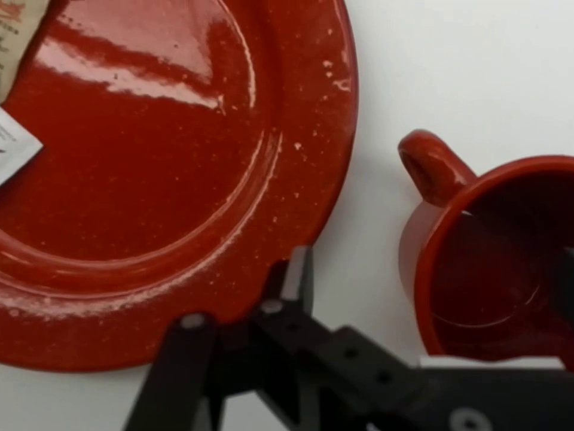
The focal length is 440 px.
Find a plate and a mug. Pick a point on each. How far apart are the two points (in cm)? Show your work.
Plate: pixel (299, 162), depth ~ 20.7 cm
Mug: pixel (491, 270), depth ~ 22.5 cm
Offset across the image ~ 11.0 cm
Depth offset = 22.5 - 20.7 = 1.8 cm
Straight-line distance = sqrt(offset across the image**2 + depth offset**2) = sqrt(11.0**2 + 1.8**2) = 11.1 cm
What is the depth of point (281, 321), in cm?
10.8
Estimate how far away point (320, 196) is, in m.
0.205
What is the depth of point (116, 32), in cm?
21.5
